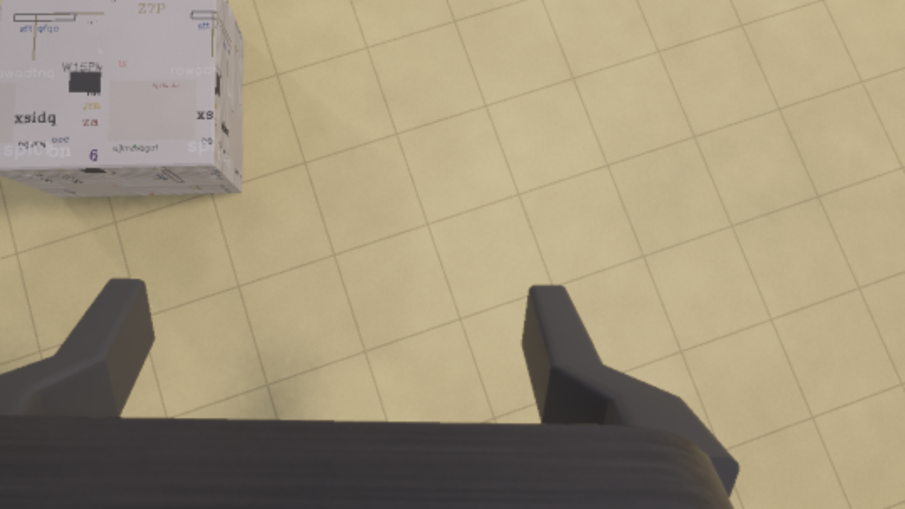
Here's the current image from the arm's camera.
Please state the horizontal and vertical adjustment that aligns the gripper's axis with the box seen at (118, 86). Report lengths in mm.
Needs 74 millimetres to the left and 21 millimetres up to point at the box seen at (118, 86).
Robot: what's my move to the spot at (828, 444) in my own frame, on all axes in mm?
174 millimetres to the right, 110 millimetres down and 63 millimetres forward, relative to the hand.
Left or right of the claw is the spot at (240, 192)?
Left, no doubt.
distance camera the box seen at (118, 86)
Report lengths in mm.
It's about 220 millimetres away.
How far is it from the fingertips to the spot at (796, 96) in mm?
Approximately 230 millimetres.
